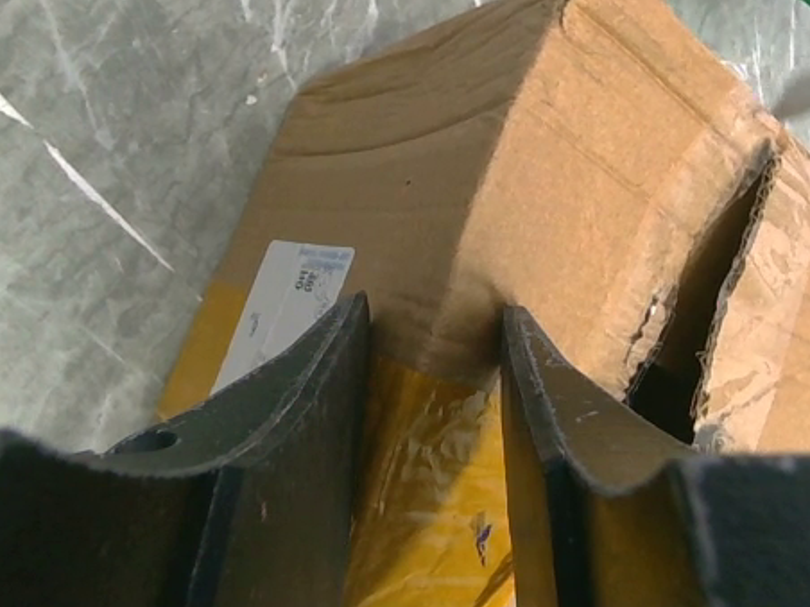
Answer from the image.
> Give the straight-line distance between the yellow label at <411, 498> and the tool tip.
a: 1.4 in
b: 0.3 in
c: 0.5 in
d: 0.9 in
a
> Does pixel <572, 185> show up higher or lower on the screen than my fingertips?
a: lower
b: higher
b
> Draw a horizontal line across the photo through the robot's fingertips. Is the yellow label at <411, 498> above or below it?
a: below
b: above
a
